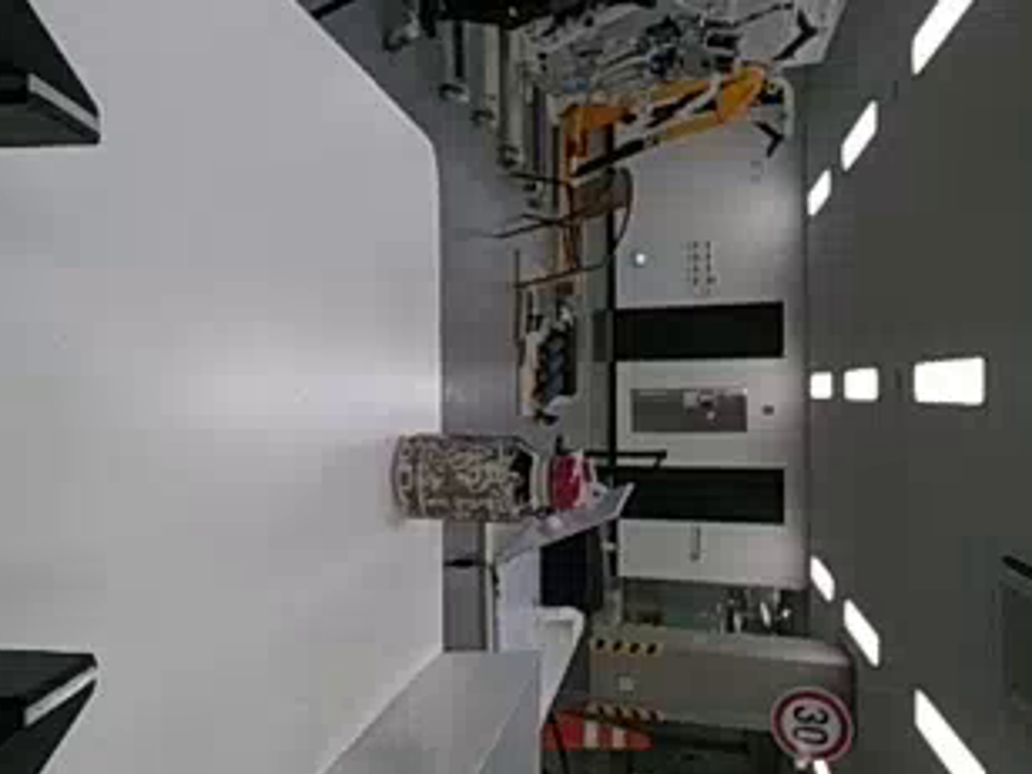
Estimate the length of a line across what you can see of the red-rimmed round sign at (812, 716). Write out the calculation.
True size ≈ 43.3 cm
Edge pixels: (812, 688), (812, 758)
Size in the image = 758 - 688 = 70 px
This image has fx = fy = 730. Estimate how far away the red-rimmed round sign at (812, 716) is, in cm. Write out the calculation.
Distance = focal length * true size / size in the image = 730 * 43.3 / 70 = 451.6 cm
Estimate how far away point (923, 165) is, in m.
4.924
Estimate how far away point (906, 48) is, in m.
5.274
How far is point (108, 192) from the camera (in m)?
0.271
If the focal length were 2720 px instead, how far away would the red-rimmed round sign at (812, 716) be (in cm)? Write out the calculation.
Distance = focal length * true size / size in the image = 2720 * 43.3 / 70 = 1682.5 cm
